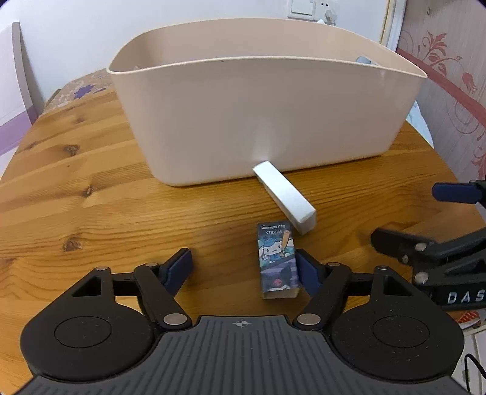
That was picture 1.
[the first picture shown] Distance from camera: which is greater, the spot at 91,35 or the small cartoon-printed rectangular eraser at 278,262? spot at 91,35
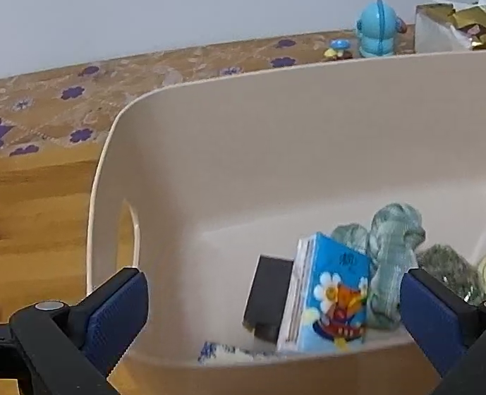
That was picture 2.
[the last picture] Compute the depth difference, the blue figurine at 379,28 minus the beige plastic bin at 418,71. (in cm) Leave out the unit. 22.7
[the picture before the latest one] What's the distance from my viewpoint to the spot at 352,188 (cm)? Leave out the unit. 20.8
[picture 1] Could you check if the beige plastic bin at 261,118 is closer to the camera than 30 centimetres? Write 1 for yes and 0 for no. 1
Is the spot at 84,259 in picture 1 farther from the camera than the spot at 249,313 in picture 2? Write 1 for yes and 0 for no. 0
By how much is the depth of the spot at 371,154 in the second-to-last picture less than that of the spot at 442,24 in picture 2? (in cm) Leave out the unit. 29.8
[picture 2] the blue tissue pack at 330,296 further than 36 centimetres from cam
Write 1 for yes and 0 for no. 0
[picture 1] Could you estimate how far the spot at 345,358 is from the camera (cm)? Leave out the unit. 4.2
